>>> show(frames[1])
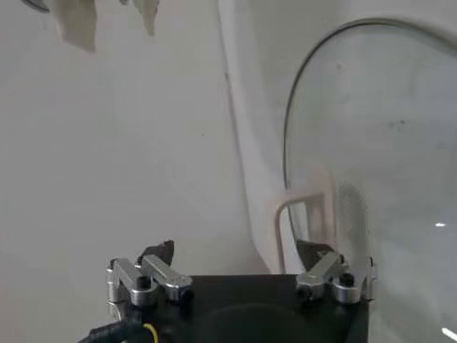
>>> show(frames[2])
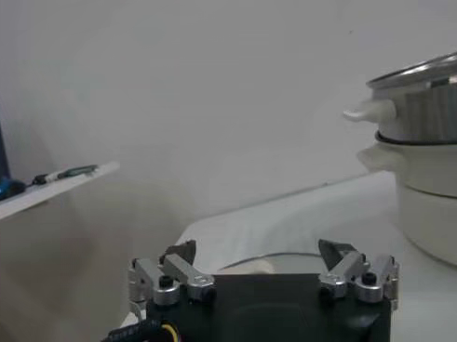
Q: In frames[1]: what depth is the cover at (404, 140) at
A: ~7 in
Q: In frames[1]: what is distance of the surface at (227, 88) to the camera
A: ~24 in
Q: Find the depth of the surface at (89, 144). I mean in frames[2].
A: ~32 in
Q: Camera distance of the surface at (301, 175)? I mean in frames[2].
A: ~29 in
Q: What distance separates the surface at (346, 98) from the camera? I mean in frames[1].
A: ~9 in
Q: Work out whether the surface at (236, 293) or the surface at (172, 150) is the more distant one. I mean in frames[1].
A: the surface at (172, 150)
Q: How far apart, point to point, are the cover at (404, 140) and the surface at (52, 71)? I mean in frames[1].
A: ~23 in
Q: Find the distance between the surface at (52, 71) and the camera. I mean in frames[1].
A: ~22 in
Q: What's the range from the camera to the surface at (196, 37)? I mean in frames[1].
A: ~23 in
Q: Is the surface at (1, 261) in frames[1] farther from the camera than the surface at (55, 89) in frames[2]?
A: no
